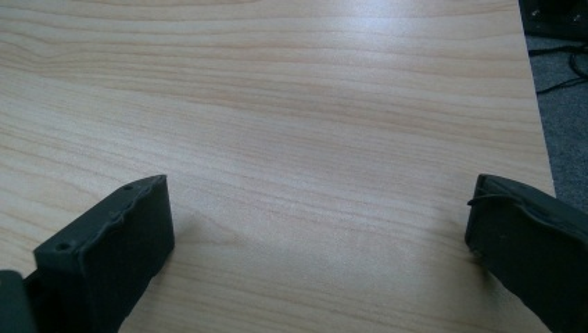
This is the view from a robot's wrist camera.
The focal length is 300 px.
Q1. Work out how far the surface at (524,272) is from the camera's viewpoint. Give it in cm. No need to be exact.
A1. 7

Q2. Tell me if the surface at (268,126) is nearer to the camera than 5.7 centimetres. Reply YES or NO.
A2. NO.

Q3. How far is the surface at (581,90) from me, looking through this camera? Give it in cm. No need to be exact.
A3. 114

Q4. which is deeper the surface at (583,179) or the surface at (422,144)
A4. surface at (583,179)

